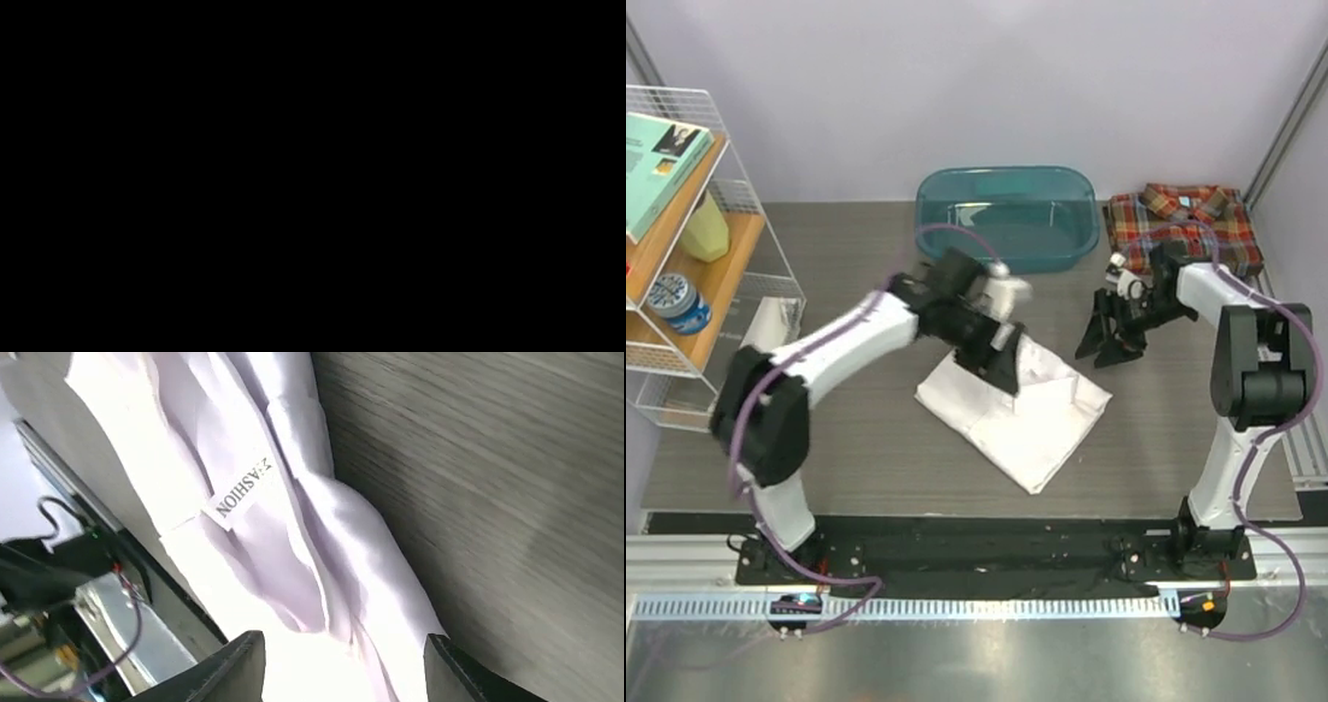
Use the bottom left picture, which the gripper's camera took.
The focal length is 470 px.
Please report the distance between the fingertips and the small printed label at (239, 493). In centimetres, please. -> 10.3 centimetres
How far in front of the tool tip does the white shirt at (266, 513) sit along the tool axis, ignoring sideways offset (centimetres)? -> 8.0 centimetres
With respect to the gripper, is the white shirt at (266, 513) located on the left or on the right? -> Left
